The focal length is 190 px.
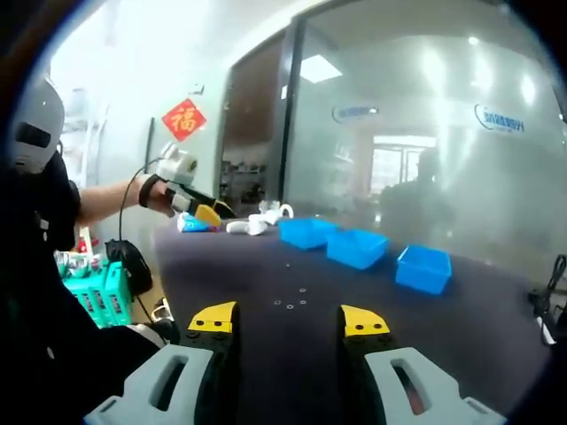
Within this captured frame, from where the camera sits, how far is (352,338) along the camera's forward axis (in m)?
0.071

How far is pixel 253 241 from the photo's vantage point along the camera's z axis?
21.04 inches

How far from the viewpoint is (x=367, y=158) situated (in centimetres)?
69.4

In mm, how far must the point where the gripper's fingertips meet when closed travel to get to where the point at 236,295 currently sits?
180

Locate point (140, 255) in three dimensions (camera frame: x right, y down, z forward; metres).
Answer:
(-1.314, 0.316, 1.207)

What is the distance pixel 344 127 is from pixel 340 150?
0.106 meters

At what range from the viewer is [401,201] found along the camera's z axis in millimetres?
616

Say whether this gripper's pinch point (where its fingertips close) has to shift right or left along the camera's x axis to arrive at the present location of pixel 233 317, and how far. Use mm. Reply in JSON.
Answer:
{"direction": "left", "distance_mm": 42}

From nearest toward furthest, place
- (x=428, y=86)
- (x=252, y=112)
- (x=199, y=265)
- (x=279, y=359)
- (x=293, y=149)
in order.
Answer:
(x=279, y=359), (x=199, y=265), (x=428, y=86), (x=293, y=149), (x=252, y=112)

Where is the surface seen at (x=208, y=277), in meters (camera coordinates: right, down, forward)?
(-0.152, 0.106, 0.304)

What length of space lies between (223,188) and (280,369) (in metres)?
1.773

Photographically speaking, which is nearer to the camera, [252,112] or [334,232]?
[334,232]

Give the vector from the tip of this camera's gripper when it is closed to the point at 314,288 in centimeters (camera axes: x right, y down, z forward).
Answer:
(2.6, 6.4, 18.0)

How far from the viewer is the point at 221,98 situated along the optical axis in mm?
1506

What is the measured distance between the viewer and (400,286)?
310mm

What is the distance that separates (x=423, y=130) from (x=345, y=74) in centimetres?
46.4

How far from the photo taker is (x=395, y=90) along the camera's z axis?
21.53 inches

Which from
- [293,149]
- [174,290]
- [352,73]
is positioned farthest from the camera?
[293,149]

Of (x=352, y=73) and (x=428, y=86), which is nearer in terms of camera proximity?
(x=428, y=86)

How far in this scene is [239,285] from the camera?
0.295 meters

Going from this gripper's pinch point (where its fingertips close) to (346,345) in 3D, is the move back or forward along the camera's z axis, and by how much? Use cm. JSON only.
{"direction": "back", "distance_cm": 6.1}

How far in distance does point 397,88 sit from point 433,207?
49.4cm

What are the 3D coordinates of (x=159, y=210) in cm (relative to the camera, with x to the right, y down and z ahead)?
(-27.7, -1.8, 31.8)

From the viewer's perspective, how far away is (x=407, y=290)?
29.3cm

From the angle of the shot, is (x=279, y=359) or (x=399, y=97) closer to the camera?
(x=279, y=359)

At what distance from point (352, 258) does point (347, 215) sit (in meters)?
0.414

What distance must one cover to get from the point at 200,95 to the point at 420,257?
2.020 m
